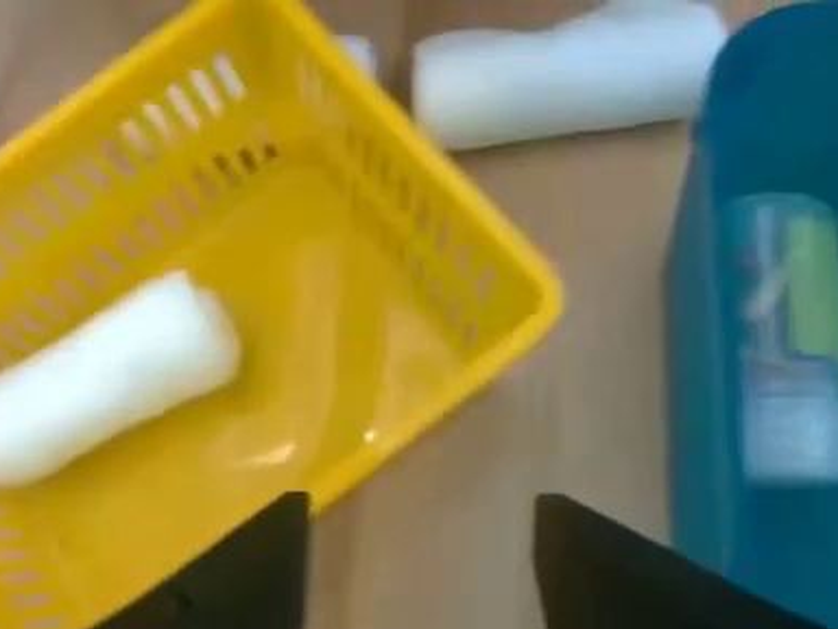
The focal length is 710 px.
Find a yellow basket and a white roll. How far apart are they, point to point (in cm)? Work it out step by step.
Yellow basket: pixel (230, 164), depth ≈ 20.7 cm
White roll: pixel (151, 352), depth ≈ 18.1 cm
Offset across the image ≈ 5.9 cm
Depth offset = 20.7 − 18.1 = 2.6 cm
Straight-line distance = √(offset across the image² + depth offset²) = √(5.9² + 2.6²) = 6.4 cm
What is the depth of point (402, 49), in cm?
22.1
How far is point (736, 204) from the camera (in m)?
0.166
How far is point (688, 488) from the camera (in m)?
0.148
